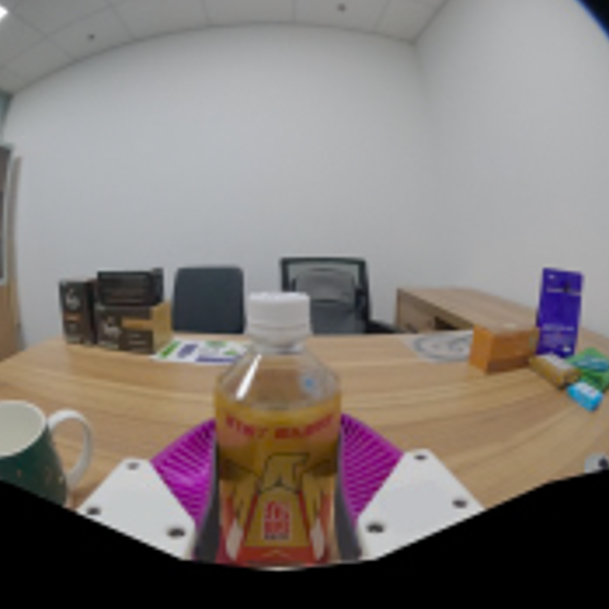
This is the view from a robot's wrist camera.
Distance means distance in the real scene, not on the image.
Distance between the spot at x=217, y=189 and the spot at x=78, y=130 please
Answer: Around 120.9 centimetres.
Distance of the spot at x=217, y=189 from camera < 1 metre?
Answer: No.
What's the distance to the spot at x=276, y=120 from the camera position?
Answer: Around 155.7 centimetres.
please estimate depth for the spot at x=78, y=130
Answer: Around 138.4 centimetres.
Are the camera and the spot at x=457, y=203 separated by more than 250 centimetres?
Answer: No.
